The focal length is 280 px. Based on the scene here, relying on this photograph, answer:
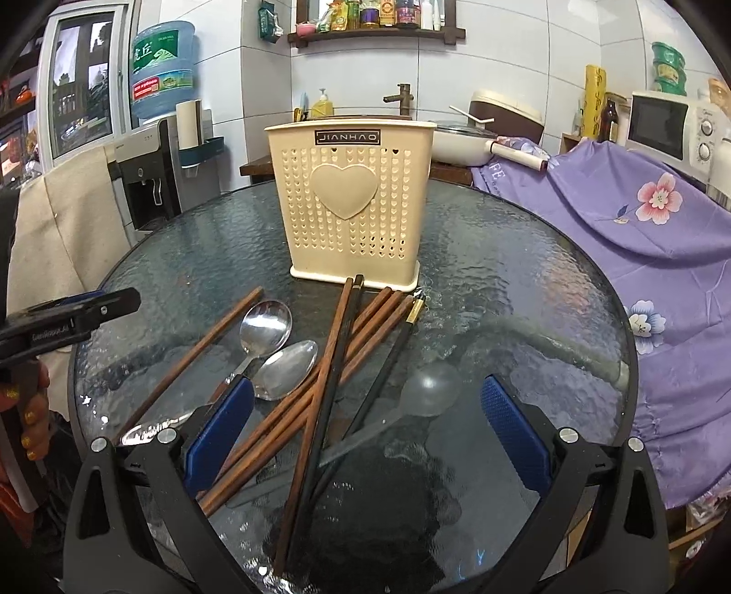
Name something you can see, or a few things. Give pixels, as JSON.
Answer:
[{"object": "microwave", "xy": [663, 123]}, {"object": "gold band", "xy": [415, 310]}, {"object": "purple floral cloth", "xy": [639, 256]}]

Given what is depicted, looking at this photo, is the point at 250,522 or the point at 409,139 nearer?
the point at 250,522

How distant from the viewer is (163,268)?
12.75 inches

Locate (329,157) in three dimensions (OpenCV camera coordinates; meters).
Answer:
(-0.029, -0.111, 0.207)

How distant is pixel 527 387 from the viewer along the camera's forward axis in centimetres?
18.3

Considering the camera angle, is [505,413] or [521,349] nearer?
[505,413]

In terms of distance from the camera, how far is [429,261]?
32.4 centimetres

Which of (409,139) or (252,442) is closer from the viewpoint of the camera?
(252,442)

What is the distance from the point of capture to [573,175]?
0.636 m

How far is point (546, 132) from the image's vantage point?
3.033ft

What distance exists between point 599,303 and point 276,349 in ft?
1.196

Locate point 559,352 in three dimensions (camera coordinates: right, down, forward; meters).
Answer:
(0.176, 0.052, 0.207)

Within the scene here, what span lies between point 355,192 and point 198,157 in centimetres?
84.8

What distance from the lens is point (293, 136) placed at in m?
0.201

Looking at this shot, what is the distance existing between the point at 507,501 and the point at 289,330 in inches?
7.77

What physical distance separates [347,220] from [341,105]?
116.8 cm

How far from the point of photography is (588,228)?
1.754 ft

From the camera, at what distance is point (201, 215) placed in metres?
0.479
